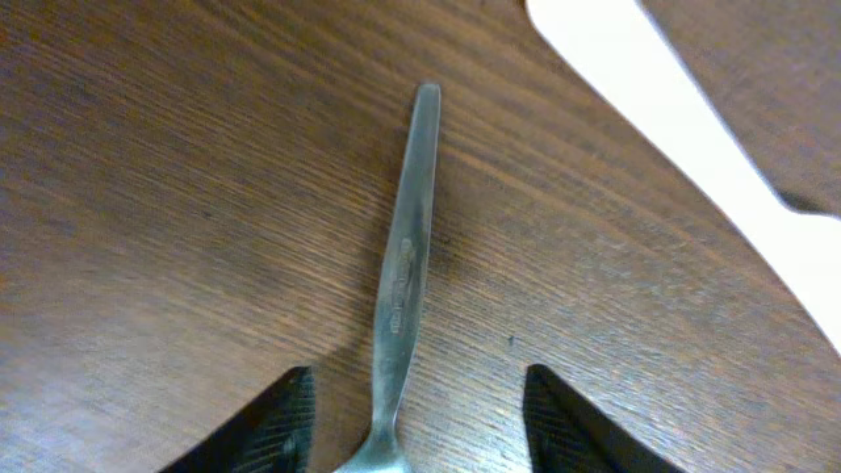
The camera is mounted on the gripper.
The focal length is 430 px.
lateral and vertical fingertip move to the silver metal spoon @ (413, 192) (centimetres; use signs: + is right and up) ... (+0, +3)
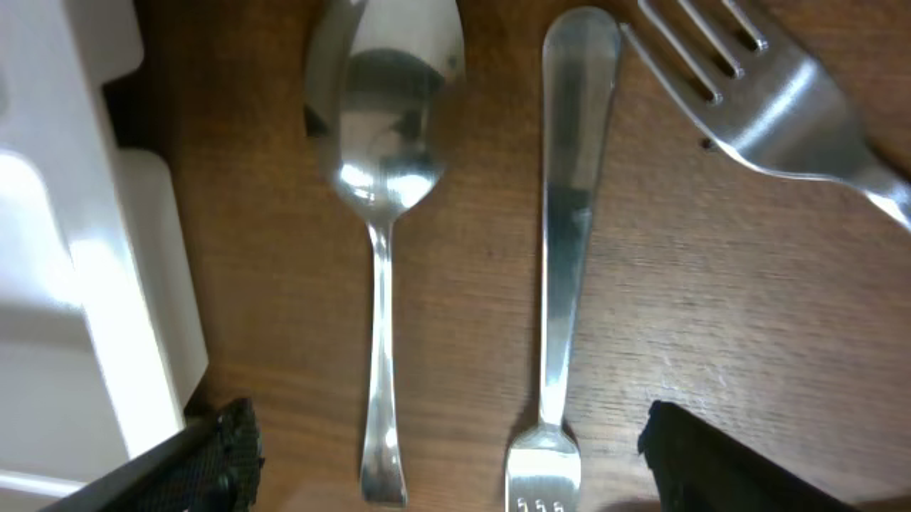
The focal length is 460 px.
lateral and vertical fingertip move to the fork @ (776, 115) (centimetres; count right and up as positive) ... (+8, +6)
